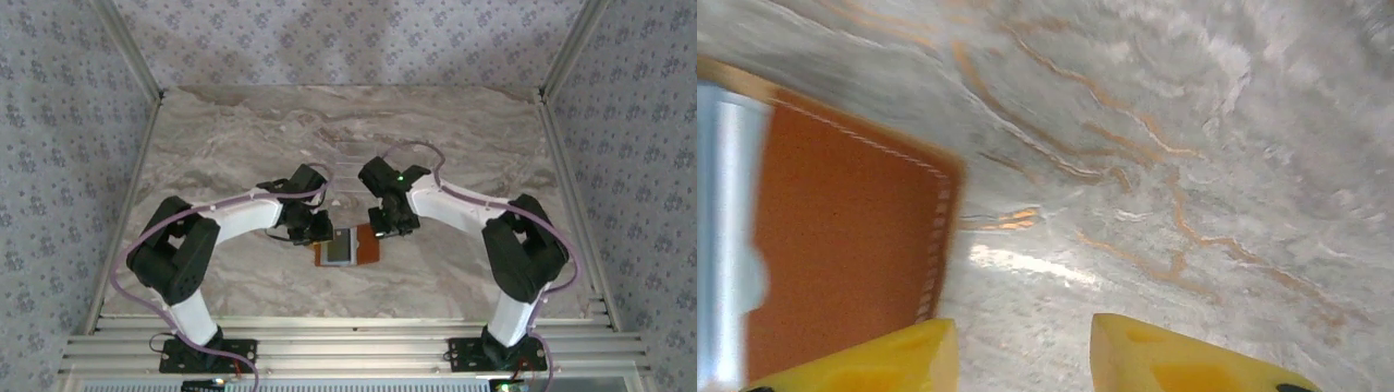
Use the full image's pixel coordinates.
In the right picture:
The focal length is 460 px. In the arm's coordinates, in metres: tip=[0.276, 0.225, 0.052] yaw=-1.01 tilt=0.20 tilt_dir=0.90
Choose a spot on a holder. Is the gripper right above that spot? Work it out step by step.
Holder: pixel (843, 236)
Where the gripper would land: (1032, 251)
Error right in the image ≈ -0.055 m
Error up in the image ≈ 0.005 m
Image right, in the arm's axes = (cos(yaw), sin(yaw)) = (cos(-1.01), sin(-1.01)) = (0.532, -0.847)
Image up, in the arm's axes = (-sin(yaw), cos(yaw)) = (0.847, 0.532)
Move = error right × image right + error up × image up = -0.055 × (0.532, -0.847) + 0.005 × (0.847, 0.532) = (-0.025, 0.049) m
New position = tip + move = (0.276, 0.225) + (-0.025, 0.049) = (0.251, 0.274) m
Length of the move = √((-0.025)² + 0.049²) = 0.055 m
Lined up (within 0.02 m)? 0.055 ≥ 0.02, so no
